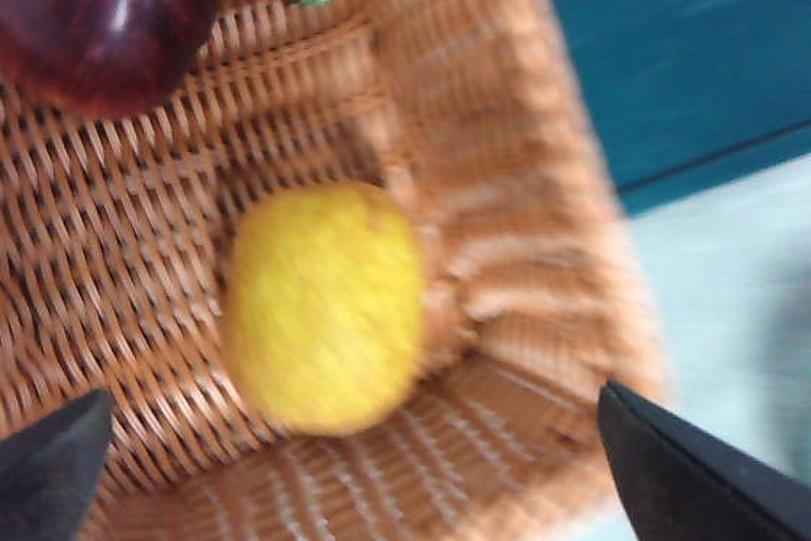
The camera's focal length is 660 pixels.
For the fruit at (322,302), the width is 5 centimetres.
Looking through the camera, the fruit at (322,302) is about 17 centimetres away.
Judging by eye, the brown wicker basket at (58,241) is 20 centimetres from the camera.
The real-world distance between the brown wicker basket at (58,241) and the fruit at (322,302) is approximately 9 centimetres.
